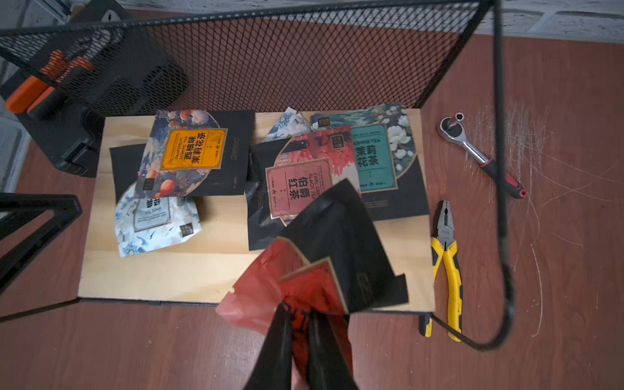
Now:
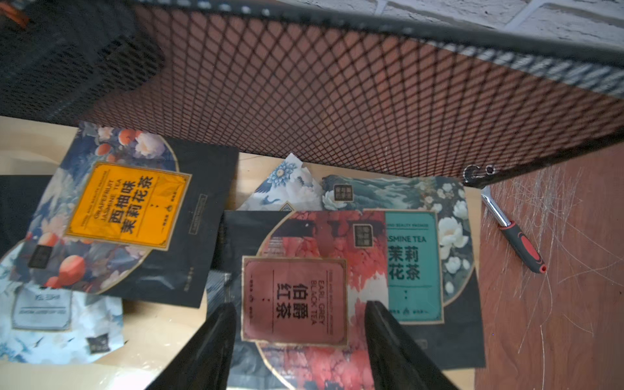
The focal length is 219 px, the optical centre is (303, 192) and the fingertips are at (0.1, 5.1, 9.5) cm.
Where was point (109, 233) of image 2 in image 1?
[185, 164]
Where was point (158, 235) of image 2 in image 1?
[213, 161]
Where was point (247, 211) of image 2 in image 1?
[264, 142]
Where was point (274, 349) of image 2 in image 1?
[291, 219]
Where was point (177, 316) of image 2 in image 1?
[228, 217]
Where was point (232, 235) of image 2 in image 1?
[257, 158]
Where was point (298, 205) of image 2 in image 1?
[295, 134]
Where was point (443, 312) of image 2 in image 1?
[396, 182]
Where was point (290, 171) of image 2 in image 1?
[289, 117]
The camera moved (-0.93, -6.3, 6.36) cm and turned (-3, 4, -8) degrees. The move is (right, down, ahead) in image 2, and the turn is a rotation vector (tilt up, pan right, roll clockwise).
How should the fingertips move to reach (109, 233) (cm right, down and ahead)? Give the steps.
Same point in image 1: (185, 164)
Lens distortion: small
With the camera's turn undone = (185, 164) rotated by (3, -4, 8) degrees = (169, 133)
Parallax in y = 133 - 233 = -100 px
Pixels from centre = 133 - 192 = -59 px
Depth = (focal length × move down - pixels from centre × move ahead) / parallax = (219 × (-6.3) - (-59) × 6.36) / (-100) = (-1379.7 - (-375.24)) / (-100) = -1004.46 / (-100) = 10.0 cm
Right of the camera = (x - centre x) × depth / focal length = (109 - 303) × 10.0 / 219 = -8.9 cm
Down from the camera = (y - centre y) × depth / focal length = (233 - 192) × 10.0 / 219 = 1.9 cm
From the fingertips = (right, down, depth) - fingertips = (-8.9, 1.9, 10.0) - (0.1, 5.1, 9.5) = (-9.0, -3.2, 0.5) cm
Between the fingers? no
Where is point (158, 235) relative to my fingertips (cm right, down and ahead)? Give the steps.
Same point in image 1: (213, 161)
Lens distortion: small
With the camera's turn undone = (213, 161) rotated by (3, -4, 8) degrees = (200, 134)
Parallax in y = 134 - 235 = -101 px
Pixels from centre = 134 - 192 = -58 px
Depth = (focal length × move down - pixels from centre × move ahead) / parallax = (219 × (-6.3) - (-58) × 6.36) / (-101) = (-1379.7 - (-368.88)) / (-101) = -1010.82 / (-101) = 10.0 cm
Right of the camera ≈ -6.6 cm
Down from the camera ≈ 1.8 cm
From the fingertips = (right, down, depth) - fingertips = (-6.6, 1.8, 10.0) - (0.1, 5.1, 9.5) = (-6.7, -3.3, 0.5) cm
Between the fingers? no
